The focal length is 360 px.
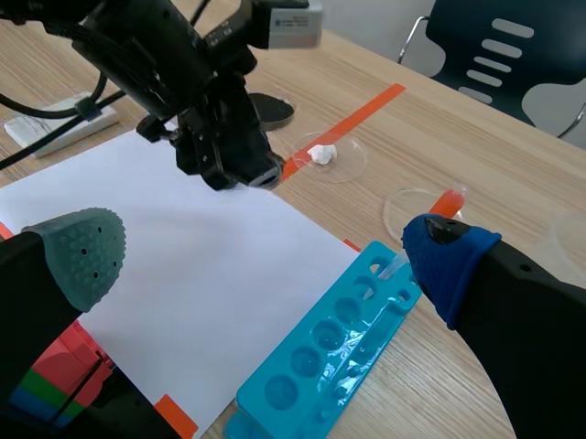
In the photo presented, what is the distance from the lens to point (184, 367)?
264 mm

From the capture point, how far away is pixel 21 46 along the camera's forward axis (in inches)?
20.01

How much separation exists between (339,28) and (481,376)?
1.556m

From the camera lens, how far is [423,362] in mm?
289

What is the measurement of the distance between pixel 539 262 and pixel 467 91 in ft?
3.227

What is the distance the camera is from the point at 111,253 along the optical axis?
106 mm

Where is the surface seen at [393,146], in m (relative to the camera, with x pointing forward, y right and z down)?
(0.465, 0.123, -0.092)

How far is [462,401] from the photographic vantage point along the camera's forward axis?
0.273 meters

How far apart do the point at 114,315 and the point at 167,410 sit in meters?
0.086

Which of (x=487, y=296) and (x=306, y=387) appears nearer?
(x=487, y=296)

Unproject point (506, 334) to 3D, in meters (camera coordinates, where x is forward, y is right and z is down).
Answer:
(0.077, 0.045, 0.025)

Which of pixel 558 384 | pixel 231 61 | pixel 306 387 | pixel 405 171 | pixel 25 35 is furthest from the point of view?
pixel 25 35

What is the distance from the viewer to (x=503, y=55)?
3.391 ft

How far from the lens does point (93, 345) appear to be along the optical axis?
10.49 inches

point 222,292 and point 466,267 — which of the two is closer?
point 466,267

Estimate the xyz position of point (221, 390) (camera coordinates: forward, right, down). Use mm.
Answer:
(257, -56, 126)

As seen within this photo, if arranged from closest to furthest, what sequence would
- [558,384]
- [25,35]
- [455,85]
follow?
1. [558,384]
2. [25,35]
3. [455,85]

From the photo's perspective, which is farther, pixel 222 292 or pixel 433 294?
pixel 222 292

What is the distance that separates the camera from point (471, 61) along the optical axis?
1.091 m

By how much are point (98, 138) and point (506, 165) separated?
0.509 metres

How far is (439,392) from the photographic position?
0.275m

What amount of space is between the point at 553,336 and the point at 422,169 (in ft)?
1.318

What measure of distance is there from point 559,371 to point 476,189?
16.11 inches
